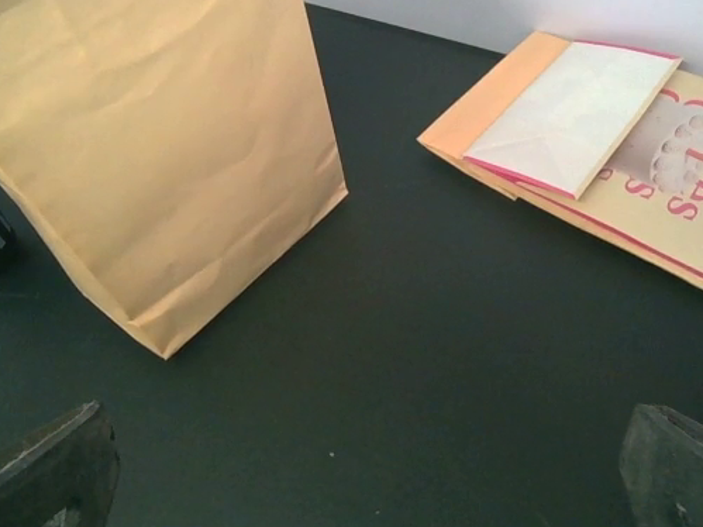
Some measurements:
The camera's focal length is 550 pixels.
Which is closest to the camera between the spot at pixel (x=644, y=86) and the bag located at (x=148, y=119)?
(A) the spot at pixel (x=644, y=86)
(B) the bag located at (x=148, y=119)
B
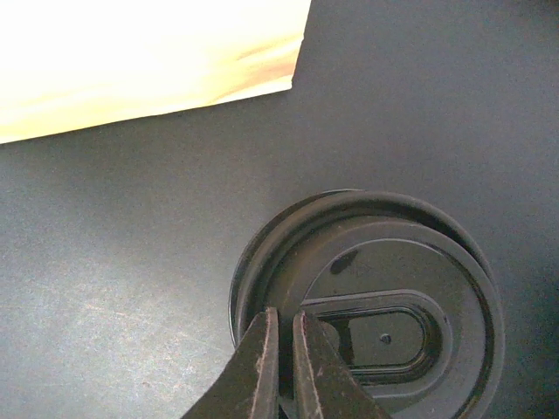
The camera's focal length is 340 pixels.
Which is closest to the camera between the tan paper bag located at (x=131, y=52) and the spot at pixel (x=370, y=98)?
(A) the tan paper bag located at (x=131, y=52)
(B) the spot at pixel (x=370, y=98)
A
